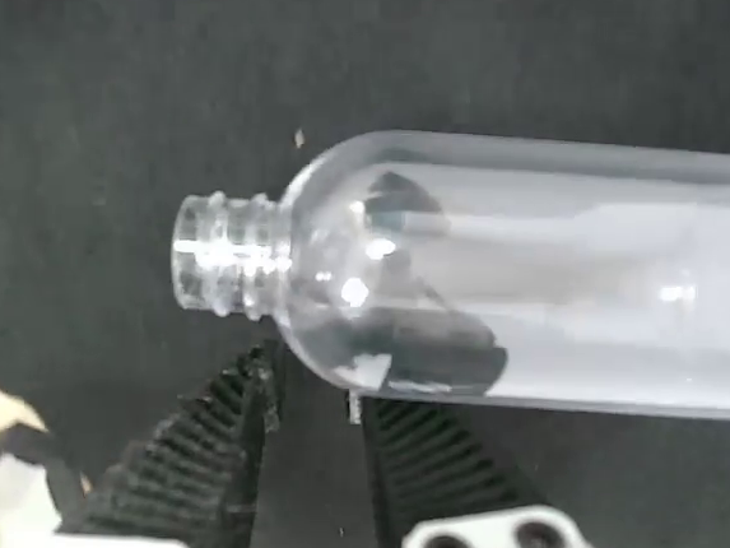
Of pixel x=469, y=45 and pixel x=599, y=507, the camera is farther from pixel x=599, y=507.
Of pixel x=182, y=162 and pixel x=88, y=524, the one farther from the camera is pixel x=182, y=162.
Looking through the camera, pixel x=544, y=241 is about 93 millimeters away.
